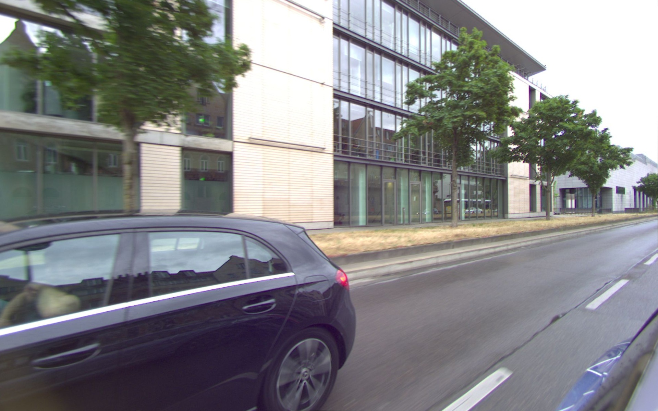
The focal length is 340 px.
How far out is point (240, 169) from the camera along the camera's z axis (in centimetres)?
1538

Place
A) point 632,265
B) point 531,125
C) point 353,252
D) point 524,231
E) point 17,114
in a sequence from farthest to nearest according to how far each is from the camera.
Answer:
point 531,125, point 524,231, point 17,114, point 632,265, point 353,252

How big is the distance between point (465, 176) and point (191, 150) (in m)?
23.8

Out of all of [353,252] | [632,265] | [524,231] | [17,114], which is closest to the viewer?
[353,252]

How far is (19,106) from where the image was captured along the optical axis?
12.1 metres

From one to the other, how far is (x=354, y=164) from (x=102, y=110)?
14486 millimetres

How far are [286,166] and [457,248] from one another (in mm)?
9853

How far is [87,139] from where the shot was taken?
12.2 metres

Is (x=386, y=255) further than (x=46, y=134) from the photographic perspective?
No

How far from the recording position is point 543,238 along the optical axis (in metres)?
13.2

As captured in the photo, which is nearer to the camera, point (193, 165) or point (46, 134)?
point (46, 134)

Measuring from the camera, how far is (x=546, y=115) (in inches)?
1087

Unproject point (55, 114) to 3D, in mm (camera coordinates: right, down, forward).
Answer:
(-9090, -2847, 11499)

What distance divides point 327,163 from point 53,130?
38.8ft

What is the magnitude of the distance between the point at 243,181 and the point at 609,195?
8226 cm

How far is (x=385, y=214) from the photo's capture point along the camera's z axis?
1061 inches

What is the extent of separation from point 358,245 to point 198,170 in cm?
1176

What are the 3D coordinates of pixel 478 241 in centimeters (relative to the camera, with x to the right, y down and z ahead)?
(487, 120, 1074)

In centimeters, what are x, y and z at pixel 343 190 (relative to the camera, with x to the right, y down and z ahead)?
(138, -78, 2407)

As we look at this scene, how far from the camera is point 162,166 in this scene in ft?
43.6

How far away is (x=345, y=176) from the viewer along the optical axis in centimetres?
2194

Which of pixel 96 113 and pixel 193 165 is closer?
pixel 96 113

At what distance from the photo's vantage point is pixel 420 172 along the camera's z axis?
25.4 metres
